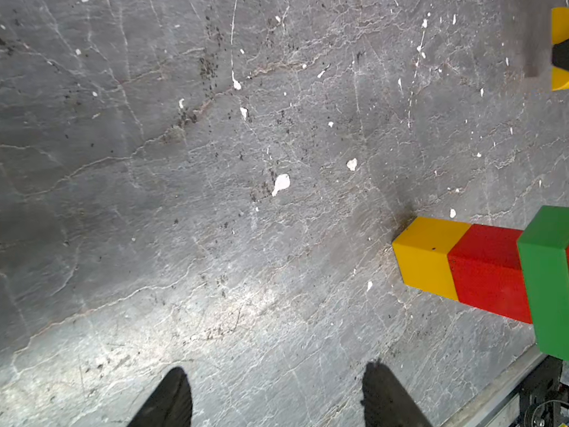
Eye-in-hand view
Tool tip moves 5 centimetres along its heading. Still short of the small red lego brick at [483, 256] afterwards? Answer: yes
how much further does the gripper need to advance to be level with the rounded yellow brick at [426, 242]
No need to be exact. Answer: ~12 centimetres
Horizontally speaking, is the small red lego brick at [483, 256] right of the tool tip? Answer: yes
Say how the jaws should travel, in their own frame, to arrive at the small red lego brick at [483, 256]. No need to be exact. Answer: right: 11 centimetres, then down: 3 centimetres, then forward: 9 centimetres
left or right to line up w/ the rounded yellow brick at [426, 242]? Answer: right
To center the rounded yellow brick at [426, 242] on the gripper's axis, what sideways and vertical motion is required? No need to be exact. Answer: right: 9 centimetres, then down: 4 centimetres
